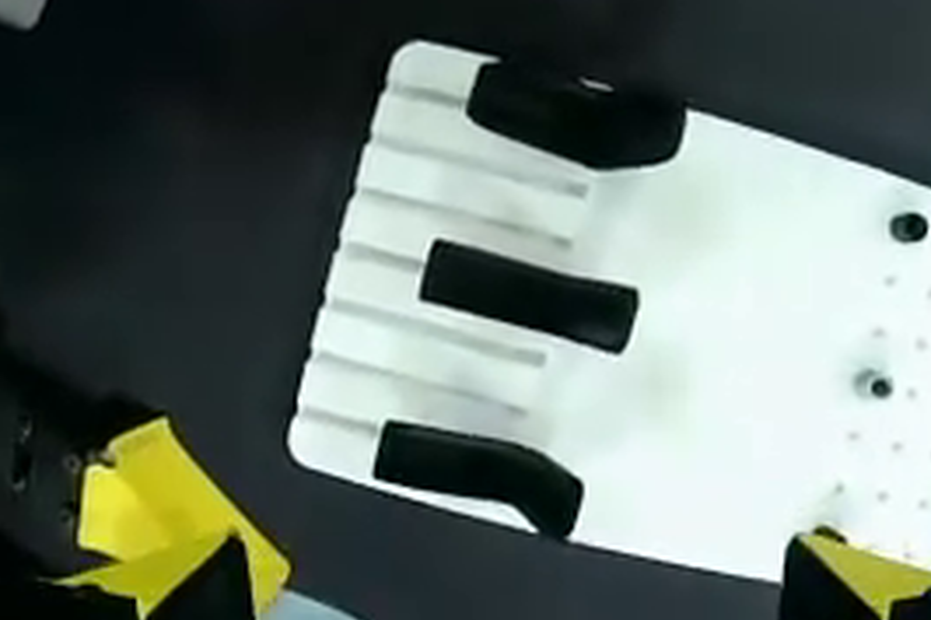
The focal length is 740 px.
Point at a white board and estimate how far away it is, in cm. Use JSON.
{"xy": [719, 436], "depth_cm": 25.2}
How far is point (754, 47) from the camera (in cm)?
26.5
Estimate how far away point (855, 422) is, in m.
0.25
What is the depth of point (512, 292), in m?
0.23
